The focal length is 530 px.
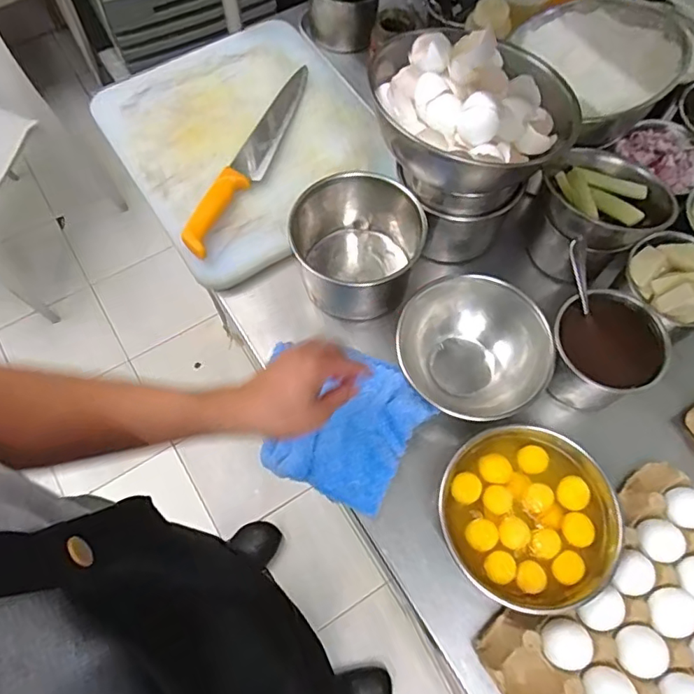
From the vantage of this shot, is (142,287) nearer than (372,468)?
No

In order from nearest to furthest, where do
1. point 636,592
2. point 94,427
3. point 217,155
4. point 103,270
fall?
point 94,427 → point 636,592 → point 217,155 → point 103,270

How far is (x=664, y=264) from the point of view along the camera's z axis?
616 mm

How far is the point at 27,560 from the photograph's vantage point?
221 millimetres

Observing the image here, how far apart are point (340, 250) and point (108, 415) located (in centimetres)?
39.0

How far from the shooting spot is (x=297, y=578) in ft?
4.286

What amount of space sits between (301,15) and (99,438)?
80.9cm

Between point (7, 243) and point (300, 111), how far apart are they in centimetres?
127.0

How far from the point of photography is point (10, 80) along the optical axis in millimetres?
1491

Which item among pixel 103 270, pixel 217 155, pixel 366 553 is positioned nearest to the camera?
pixel 217 155

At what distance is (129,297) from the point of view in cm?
170.0

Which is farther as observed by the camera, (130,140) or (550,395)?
(130,140)

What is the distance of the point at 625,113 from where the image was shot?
1.954 ft

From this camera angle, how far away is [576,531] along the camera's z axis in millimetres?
521

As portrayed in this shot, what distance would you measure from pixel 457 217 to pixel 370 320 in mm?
161

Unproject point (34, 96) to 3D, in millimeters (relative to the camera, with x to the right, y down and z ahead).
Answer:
(-906, -725, 1541)

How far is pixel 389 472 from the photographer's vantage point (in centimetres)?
57.9

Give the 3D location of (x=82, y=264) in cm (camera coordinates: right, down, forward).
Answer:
(-83.4, -26.1, 167.4)

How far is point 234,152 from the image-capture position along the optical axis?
736mm

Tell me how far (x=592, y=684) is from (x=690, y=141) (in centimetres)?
65.1

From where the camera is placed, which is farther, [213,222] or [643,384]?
[213,222]

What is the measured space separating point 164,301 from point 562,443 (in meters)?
1.475

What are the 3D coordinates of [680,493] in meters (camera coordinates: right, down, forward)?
(0.347, 0.152, 0.553)
